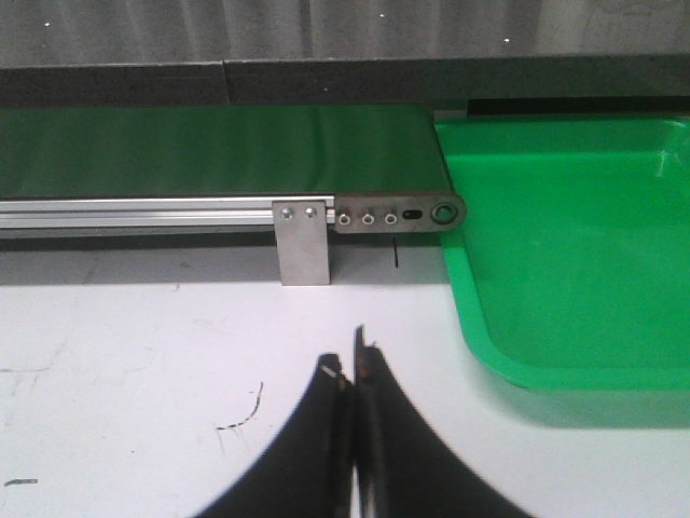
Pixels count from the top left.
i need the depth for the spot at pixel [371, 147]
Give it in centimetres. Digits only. 37.9
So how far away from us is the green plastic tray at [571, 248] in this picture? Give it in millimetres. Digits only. 391
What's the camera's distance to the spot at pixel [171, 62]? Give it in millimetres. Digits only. 473
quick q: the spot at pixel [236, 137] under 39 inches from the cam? yes
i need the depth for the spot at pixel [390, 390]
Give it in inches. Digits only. 3.7
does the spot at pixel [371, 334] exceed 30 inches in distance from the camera no
